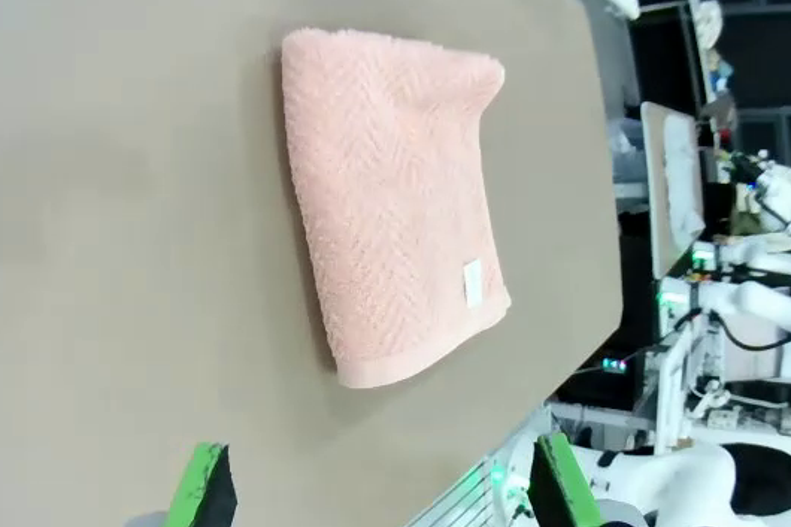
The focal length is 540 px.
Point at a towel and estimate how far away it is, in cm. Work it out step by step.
Pixel: (393, 220)
Opposite edges: (391, 38), (402, 379)
Apparent span = sqrt((402 - 391)^2 + (379 - 38)^2) = 341 px
Physical span ≈ 24.3 cm
Distance = focal length * physical span / apparent span = 540 * 24.3 / 341 = 38.5 cm
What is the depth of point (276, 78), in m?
0.351
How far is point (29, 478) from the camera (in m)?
0.237
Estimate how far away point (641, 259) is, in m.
1.806
